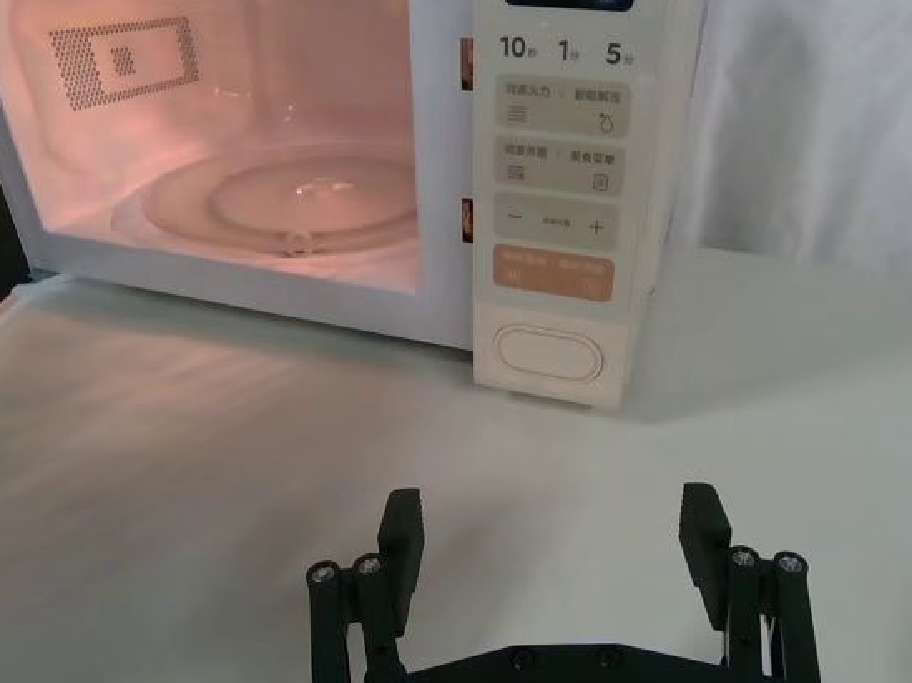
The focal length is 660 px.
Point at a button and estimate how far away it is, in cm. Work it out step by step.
Position in the image: (550, 356)
Edge pixels: (493, 343), (601, 361)
Size in pixels = sqrt((601 - 493)^2 + (361 - 343)^2) = 109 px
True size: about 5.7 cm
Distance from the camera = focal length * true size / size in pixels = 660 * 5.7 / 109 = 34.5 cm
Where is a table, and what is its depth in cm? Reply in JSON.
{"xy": [821, 436], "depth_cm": 35.3}
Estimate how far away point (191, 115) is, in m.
0.585
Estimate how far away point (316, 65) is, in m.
0.626
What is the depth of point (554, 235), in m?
0.308
